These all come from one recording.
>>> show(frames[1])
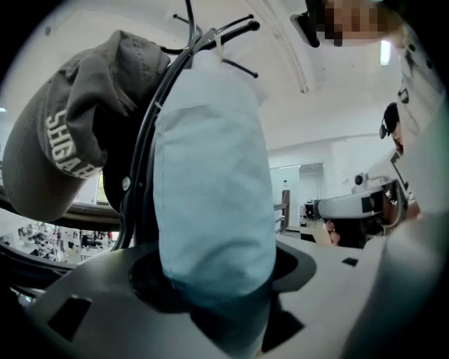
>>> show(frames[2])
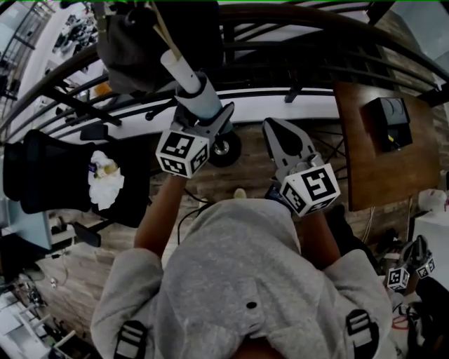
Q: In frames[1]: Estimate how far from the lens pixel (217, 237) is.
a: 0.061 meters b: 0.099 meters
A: a
